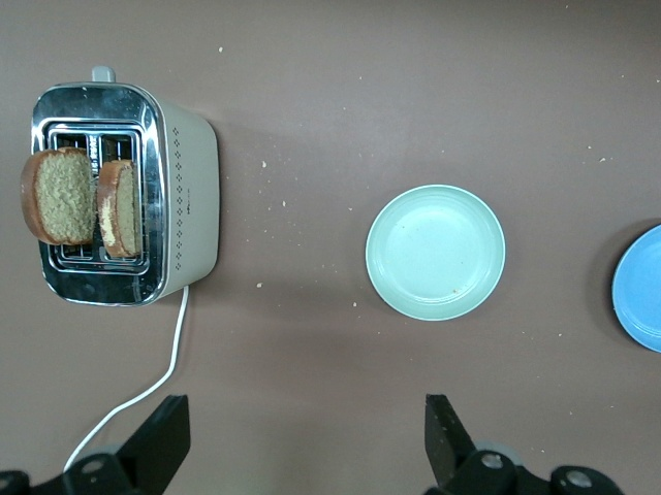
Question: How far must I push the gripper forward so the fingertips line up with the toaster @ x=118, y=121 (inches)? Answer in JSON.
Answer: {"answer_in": 10.8}

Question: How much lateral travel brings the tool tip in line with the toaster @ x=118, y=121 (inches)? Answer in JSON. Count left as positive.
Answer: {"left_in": 8.6}

